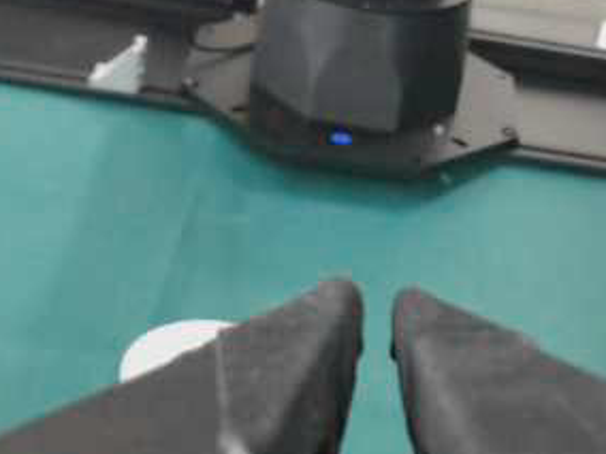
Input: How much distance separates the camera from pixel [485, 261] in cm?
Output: 73.7 centimetres
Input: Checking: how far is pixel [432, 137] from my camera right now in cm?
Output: 81.2 centimetres
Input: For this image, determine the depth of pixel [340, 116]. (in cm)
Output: 79.6 centimetres
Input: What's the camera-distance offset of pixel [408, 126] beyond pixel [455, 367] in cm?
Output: 68.7 centimetres
